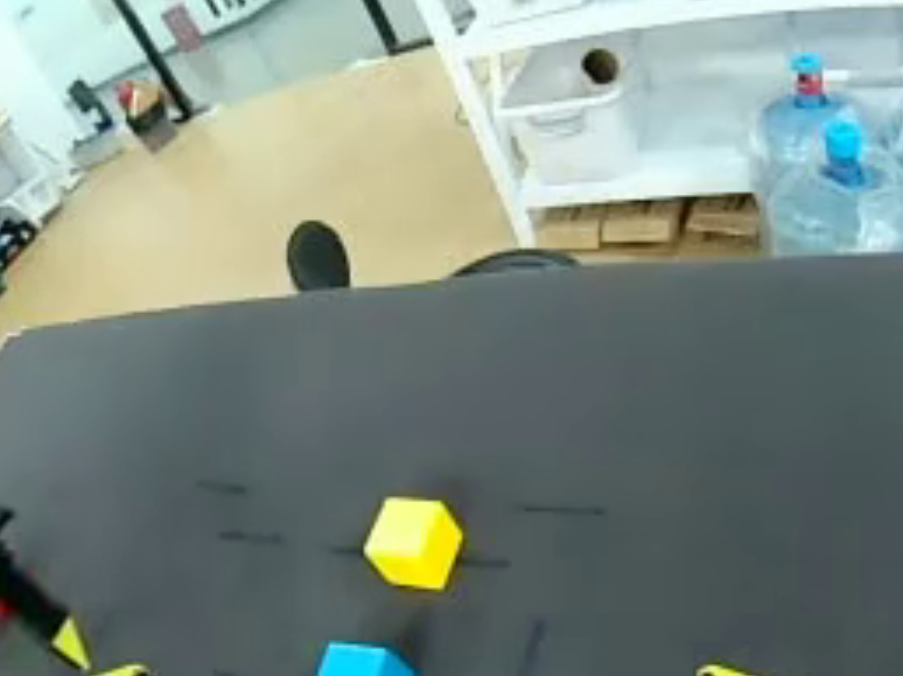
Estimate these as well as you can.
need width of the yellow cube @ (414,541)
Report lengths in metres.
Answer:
0.038 metres
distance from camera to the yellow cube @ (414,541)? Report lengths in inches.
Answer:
12.9 inches
